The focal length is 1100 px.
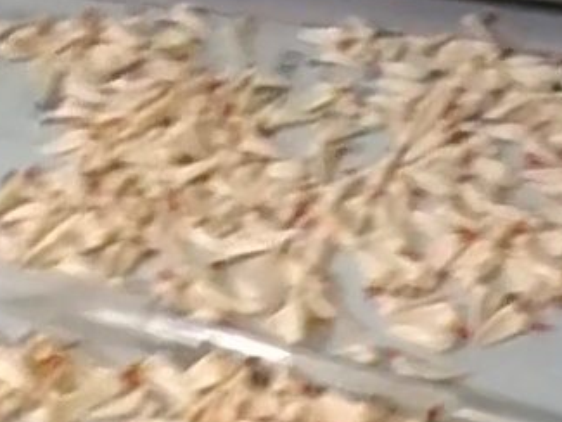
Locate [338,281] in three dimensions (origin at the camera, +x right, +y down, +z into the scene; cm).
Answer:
(1.4, 1.7, 27.4)

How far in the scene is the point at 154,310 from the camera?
262 mm

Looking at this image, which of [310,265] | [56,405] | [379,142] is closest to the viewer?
[56,405]

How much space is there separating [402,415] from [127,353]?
2.56 inches

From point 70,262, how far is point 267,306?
0.051 meters

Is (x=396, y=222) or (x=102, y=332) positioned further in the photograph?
(x=396, y=222)

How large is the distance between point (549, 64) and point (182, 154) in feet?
0.389

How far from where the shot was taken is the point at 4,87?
1.085ft

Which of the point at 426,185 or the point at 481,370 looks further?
the point at 426,185

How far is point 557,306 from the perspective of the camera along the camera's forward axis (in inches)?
10.56

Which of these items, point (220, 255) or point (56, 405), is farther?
point (220, 255)

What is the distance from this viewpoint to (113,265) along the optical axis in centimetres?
27.7

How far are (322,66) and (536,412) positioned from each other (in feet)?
0.462

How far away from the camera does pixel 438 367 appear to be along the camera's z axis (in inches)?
10.02

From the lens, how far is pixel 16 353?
0.817ft

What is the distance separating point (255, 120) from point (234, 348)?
0.279ft

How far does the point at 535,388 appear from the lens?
0.252 metres

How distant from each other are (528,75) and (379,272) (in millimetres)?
98

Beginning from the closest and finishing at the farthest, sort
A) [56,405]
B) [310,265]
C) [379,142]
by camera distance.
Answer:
[56,405]
[310,265]
[379,142]

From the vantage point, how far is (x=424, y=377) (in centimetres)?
24.8

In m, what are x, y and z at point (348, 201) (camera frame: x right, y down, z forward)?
(0.018, -0.003, 0.292)

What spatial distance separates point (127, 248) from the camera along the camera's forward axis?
0.922ft

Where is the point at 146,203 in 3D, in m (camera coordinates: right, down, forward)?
(-0.035, -0.002, 0.289)
